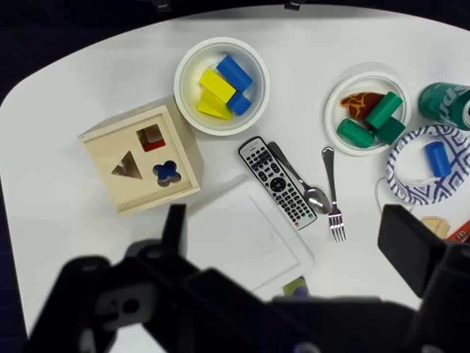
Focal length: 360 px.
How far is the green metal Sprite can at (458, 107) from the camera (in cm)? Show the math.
Physical size ≈ 6.5 cm
Opposite edges: (456, 127), (462, 85)
Size in pixels = √((462 − 456)² + (127 − 85)²) = 42 px
Distance = focal length × physical size ÷ size in pixels = 360 × 6.5 ÷ 42 = 55.7 cm
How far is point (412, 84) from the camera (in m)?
0.635
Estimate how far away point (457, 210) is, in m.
0.699
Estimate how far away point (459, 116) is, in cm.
53.7
